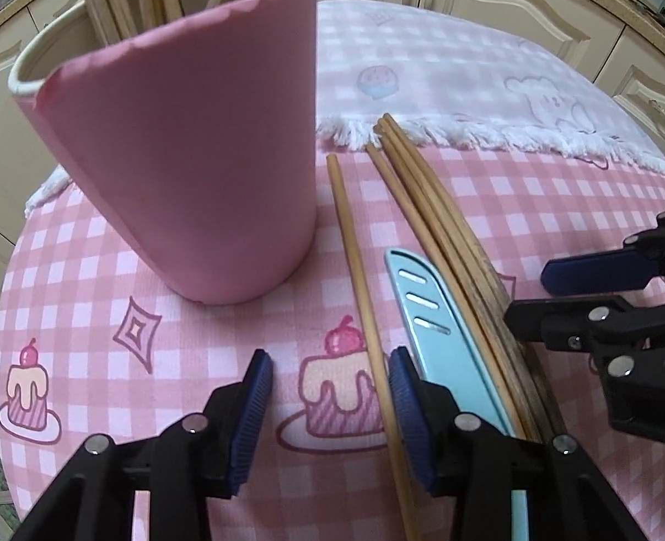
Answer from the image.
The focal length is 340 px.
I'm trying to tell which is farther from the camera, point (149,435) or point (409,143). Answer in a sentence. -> Point (409,143) is further away.
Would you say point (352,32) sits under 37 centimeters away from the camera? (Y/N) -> Y.
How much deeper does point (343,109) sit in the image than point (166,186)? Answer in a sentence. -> It's 11.5 centimeters deeper.
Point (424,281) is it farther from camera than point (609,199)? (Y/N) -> N.
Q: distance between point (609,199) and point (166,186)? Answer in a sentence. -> I'd say 24.8 centimeters.
